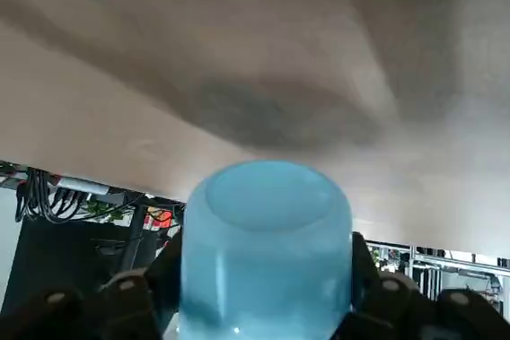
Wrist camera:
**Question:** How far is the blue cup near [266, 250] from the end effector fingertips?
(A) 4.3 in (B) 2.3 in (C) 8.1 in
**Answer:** B

